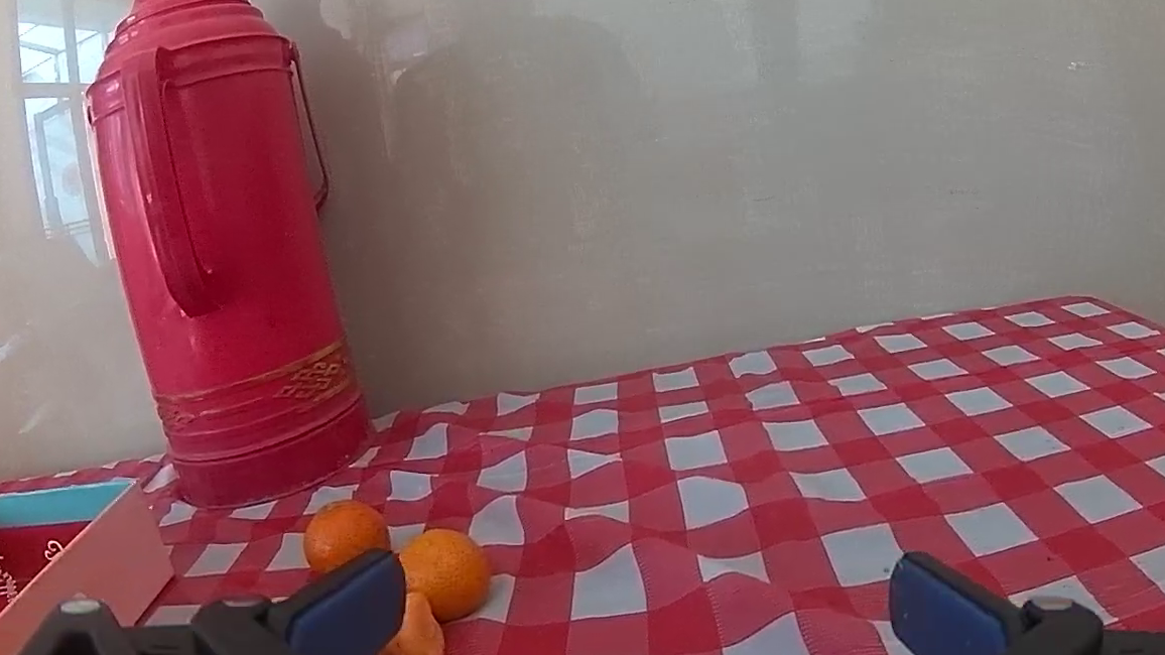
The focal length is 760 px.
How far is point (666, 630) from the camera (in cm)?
26.5
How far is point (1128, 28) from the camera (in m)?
0.519
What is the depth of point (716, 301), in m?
0.567
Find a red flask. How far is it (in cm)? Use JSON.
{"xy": [189, 102], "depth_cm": 34.9}
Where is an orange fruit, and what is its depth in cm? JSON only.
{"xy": [446, 566], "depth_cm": 27.9}
